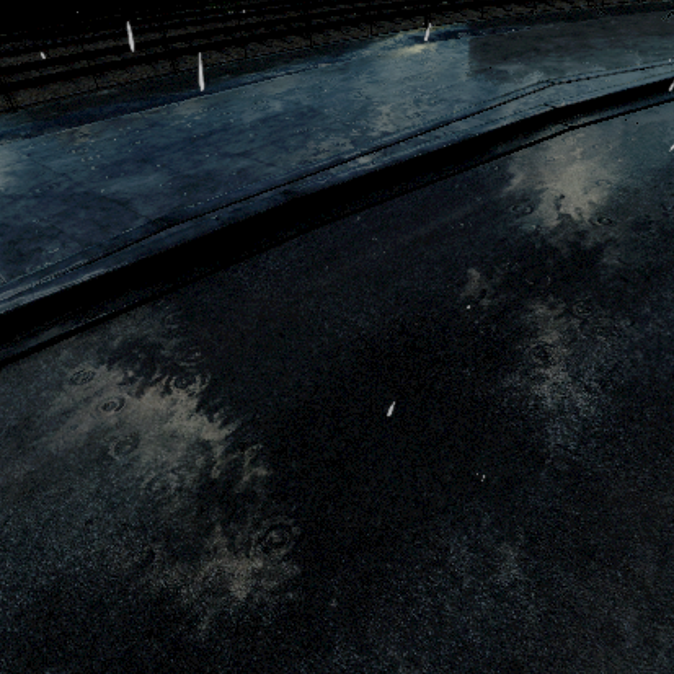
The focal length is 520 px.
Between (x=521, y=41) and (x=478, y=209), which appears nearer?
(x=478, y=209)

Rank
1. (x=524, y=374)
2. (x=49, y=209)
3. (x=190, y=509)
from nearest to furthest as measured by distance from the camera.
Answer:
(x=190, y=509) → (x=524, y=374) → (x=49, y=209)

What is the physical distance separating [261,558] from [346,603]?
0.61 metres

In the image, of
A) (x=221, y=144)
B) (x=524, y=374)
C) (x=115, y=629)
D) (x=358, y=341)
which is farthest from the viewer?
(x=221, y=144)

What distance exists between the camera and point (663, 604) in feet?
8.57

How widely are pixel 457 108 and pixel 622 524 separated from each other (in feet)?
25.9

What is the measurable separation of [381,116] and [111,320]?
5880mm

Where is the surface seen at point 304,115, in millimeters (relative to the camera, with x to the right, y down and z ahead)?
(-527, -3946, 9529)

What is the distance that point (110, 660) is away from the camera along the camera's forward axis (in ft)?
9.56

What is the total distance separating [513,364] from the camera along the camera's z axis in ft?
13.9

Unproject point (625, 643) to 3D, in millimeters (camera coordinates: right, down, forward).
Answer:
(1495, 1588, 2504)

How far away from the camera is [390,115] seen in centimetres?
906

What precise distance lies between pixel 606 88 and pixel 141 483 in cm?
988

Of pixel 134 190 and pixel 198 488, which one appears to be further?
pixel 134 190

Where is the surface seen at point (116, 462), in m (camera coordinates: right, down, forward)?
(-1.58, 0.92, 4.02)

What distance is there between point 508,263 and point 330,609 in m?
3.91

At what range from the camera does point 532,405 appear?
3.84 m

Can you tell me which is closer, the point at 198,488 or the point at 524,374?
the point at 198,488

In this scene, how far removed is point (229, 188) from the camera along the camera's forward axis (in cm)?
719

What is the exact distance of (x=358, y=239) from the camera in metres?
6.25

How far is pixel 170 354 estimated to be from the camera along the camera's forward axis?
4.95 meters

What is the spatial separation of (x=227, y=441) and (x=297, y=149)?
5.50 m

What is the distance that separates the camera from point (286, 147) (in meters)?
8.25
